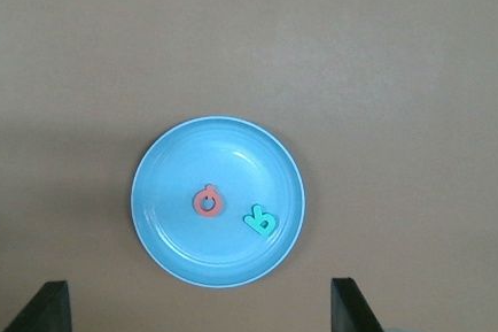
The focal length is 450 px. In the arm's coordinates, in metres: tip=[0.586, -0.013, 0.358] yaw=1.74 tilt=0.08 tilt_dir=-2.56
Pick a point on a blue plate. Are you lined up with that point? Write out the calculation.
Blue plate: pixel (217, 191)
Where the gripper would land: (229, 162)
Gap right in the picture ≈ -0.014 m
Gap up in the picture ≈ -0.033 m
Picture right, in the arm's axes = (cos(yaw), sin(yaw)) = (cos(1.74), sin(1.74)) = (-0.168, 0.986)
Picture up, in the arm's axes = (-sin(yaw), cos(yaw)) = (-0.986, -0.168)
Move = gap right · picture right + gap up · picture up = -0.014 · (-0.168, 0.986) + (-0.033) · (-0.986, -0.168) = (0.035, -0.008) m
Target = tip + move = (0.586, -0.013) + (0.035, -0.008) = (0.621, -0.021) m
Distance to move = √(0.035² + (-0.008)²) = 0.036 m
Lined up (within 0.02 m)? 0.036 ≥ 0.02, so no
